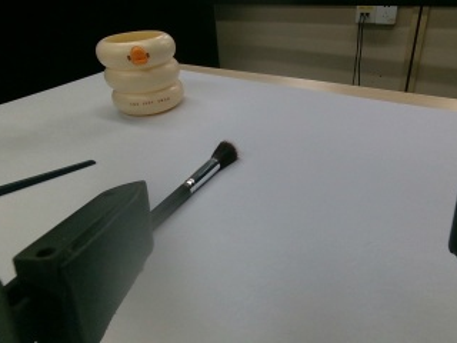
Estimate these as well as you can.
Operator: To move the cream ringed ceramic pen holder at pixel x=134, y=53 toward the middle of the image, do I slide it left or right?
a: right b: left
Robot: a
Operator: If I add a logo on one half, which half makes it overlap the cream ringed ceramic pen holder at pixel x=134, y=53, right or left?
a: left b: right
Robot: a
